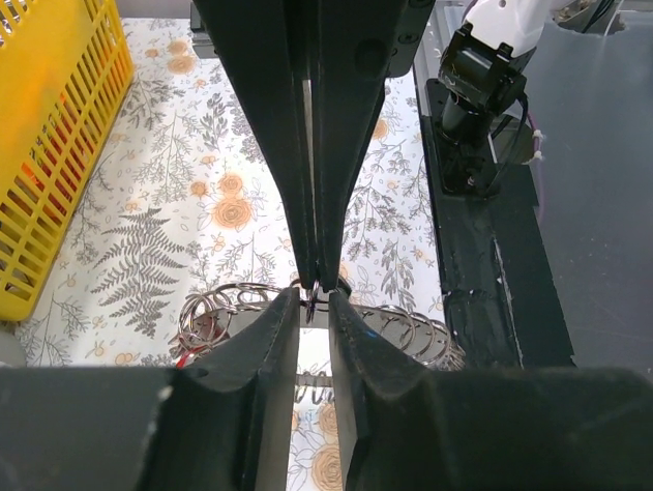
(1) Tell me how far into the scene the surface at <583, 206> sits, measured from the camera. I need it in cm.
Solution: I'd say 49.7 centimetres.
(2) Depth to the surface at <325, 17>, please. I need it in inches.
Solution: It's 3.4 inches away.
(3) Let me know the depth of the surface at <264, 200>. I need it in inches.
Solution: I'd estimate 19.1 inches.
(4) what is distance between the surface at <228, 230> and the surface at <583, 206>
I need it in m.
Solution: The distance is about 0.427 metres.
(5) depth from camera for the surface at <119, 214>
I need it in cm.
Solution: The surface at <119, 214> sits about 46.9 centimetres away.
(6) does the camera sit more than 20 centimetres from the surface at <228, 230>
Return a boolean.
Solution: True
